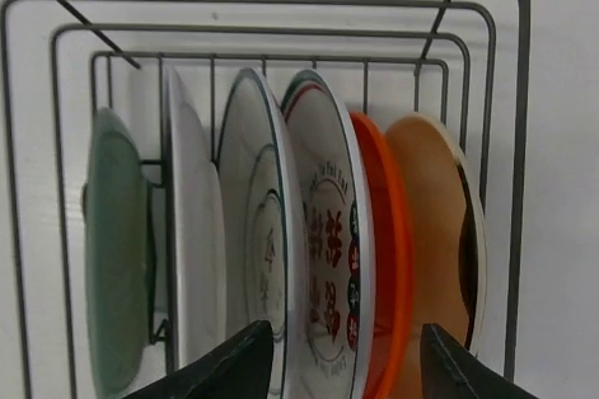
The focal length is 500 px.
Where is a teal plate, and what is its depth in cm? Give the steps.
Pixel: (116, 192)
Opposite edges: (85, 255), (151, 254)
Size in pixels = √((151 - 85)² + (255 - 254)²) = 66 px
Physical size ≈ 2.6 cm
Depth = focal length × physical size / size in pixels = 500 × 2.6 / 66 = 19.7 cm
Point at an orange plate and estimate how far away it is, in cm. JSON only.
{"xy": [387, 197], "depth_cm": 17.5}
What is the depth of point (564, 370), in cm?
33.4
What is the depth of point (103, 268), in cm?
19.3
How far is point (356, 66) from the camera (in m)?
0.310
